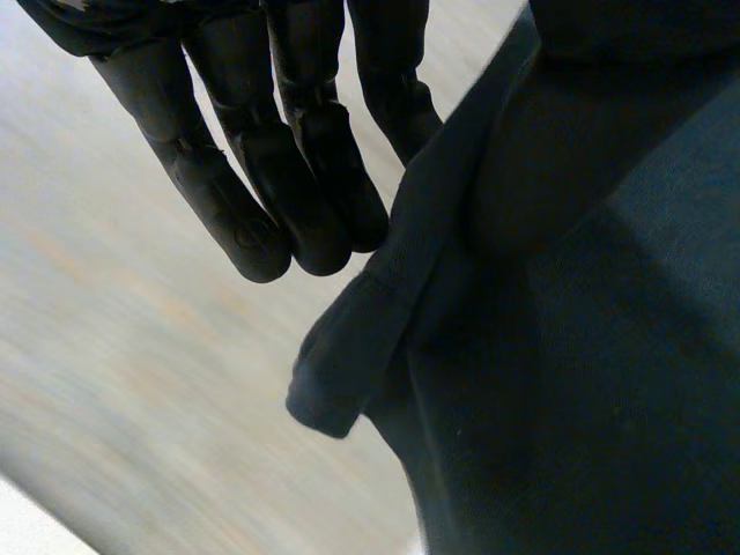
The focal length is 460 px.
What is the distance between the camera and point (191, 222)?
362 mm

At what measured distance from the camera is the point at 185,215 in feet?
1.183

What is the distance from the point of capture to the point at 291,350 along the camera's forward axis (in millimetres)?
396

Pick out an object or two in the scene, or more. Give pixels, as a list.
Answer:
- cloth (578, 348)
